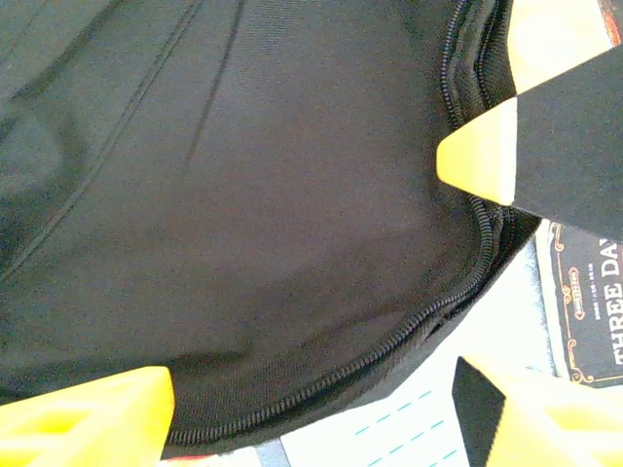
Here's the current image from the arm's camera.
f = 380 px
the spot at pixel (94, 309) camera distance (centimeters): 19.5
camera-to-spot at pixel (348, 450) distance (centimeters): 26.7
real distance the spot at pixel (94, 309) to the spot at pixel (603, 339) (centimeters): 34.9
the spot at pixel (487, 159) vs the spot at pixel (285, 94) farther: spot at pixel (285, 94)
distant one of the spot at pixel (603, 339), the spot at pixel (139, 135): spot at pixel (603, 339)
the spot at pixel (232, 56) depth (from camera) (centimeters): 21.5
the spot at pixel (139, 135) / the spot at pixel (232, 56) distance (centimeters): 6.8
